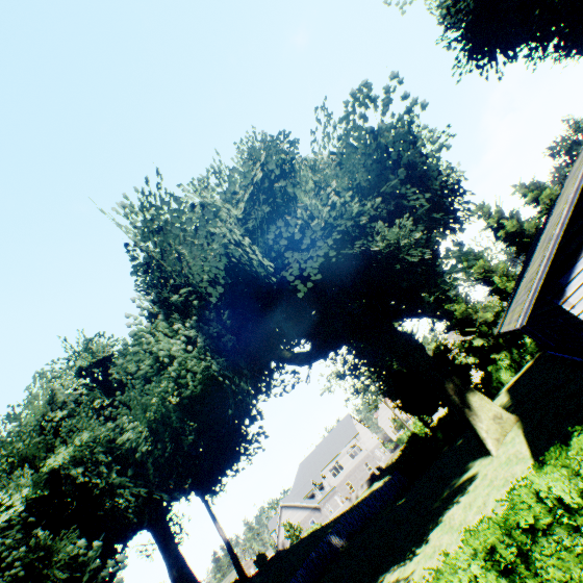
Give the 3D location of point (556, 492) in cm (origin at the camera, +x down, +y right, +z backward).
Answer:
(334, 440, -559)

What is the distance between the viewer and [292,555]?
99.3 ft

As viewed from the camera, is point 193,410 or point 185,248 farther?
point 193,410

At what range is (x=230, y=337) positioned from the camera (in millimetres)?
19781

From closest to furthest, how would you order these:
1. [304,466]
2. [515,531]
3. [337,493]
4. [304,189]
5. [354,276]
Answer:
[515,531] → [354,276] → [304,189] → [337,493] → [304,466]

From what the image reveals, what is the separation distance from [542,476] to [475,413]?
14.0 m

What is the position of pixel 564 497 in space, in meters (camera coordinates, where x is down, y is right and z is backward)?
(3.37, 4.49, -5.53)

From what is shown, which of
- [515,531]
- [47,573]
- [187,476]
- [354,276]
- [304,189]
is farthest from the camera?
[187,476]

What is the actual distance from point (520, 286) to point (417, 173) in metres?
7.95

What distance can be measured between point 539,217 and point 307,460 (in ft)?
199

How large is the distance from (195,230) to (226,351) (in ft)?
24.7

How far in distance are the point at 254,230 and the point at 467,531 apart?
1185 cm

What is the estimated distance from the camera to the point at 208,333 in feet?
64.9

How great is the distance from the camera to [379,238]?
15.2 m

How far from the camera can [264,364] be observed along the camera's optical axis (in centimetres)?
2425

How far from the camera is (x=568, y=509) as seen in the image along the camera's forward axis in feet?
19.2

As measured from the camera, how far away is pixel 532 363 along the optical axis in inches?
1100

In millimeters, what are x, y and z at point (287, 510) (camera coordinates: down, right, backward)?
(36624, -667, -56170)

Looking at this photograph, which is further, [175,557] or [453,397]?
[175,557]

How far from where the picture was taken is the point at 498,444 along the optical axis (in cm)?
1721

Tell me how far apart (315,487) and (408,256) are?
187 ft

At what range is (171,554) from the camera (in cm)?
3175

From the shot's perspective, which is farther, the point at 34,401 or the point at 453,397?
the point at 34,401
